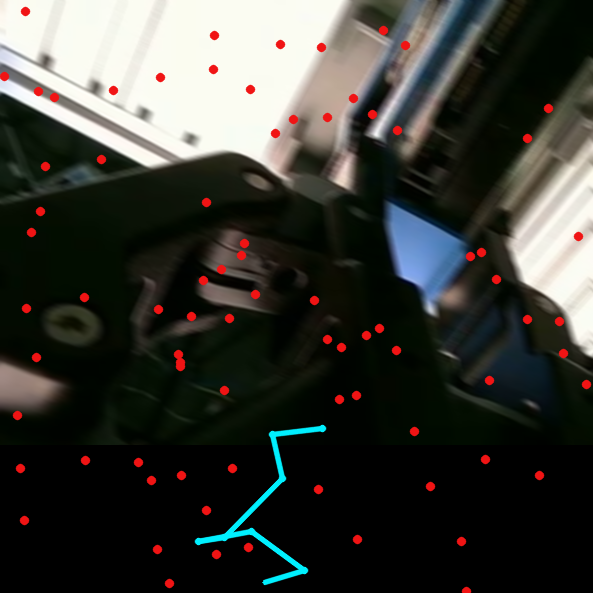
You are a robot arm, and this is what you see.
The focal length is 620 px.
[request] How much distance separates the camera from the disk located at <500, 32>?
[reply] 0.126 m.
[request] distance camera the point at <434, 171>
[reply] 0.138 m.
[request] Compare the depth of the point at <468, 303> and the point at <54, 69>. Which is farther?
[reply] The point at <54, 69>.
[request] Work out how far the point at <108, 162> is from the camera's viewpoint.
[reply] 1.444 m.
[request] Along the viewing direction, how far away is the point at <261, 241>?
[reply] 0.106 m.
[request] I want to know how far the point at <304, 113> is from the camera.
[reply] 0.479 m.
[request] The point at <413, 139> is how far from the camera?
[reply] 0.139 m.
